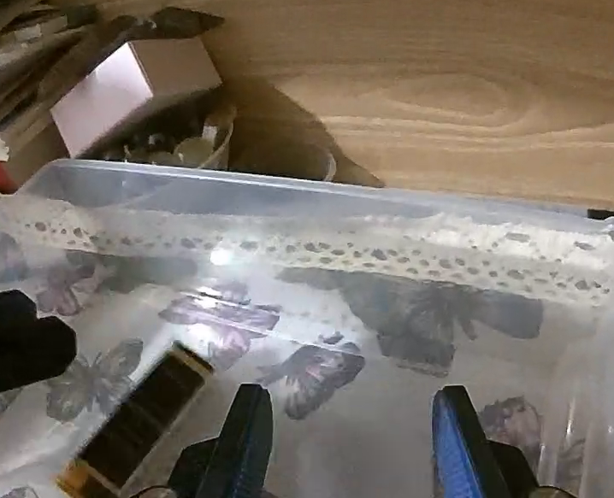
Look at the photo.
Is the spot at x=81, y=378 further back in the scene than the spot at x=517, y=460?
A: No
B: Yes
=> B: Yes
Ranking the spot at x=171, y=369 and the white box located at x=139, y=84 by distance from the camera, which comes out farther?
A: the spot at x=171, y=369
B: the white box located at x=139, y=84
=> B: the white box located at x=139, y=84
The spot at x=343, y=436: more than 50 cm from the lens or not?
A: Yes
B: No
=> B: No
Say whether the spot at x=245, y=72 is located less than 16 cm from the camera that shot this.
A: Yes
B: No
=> B: No
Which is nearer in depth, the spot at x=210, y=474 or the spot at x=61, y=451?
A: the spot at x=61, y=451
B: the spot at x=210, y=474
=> B: the spot at x=210, y=474
